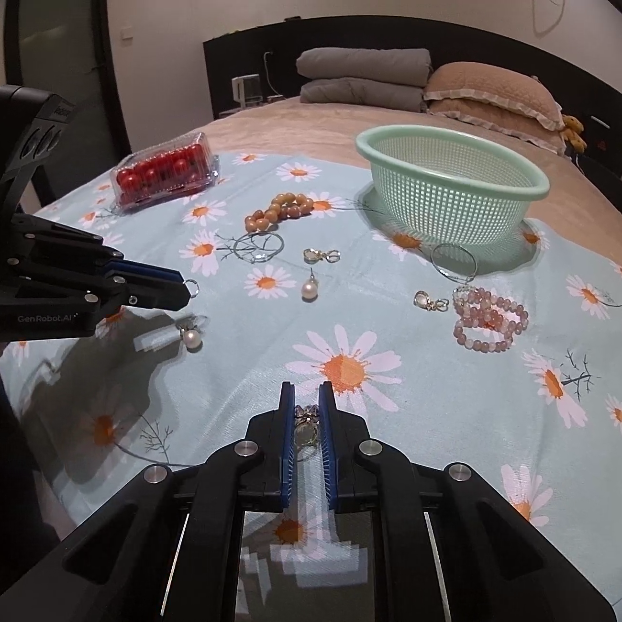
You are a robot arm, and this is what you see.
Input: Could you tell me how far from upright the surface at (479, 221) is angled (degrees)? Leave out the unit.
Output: 19
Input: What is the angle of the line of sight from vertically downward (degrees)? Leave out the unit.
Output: 44
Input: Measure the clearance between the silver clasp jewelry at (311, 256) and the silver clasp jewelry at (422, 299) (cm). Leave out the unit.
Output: 7
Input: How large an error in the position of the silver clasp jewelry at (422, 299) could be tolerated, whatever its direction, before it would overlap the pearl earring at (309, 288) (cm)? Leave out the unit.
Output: 7
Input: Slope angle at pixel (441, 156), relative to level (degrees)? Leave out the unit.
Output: 81
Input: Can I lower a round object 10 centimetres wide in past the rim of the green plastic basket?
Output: Yes.
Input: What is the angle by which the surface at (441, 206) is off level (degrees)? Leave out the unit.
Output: 66
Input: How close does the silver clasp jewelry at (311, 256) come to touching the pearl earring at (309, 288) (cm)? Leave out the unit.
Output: 2
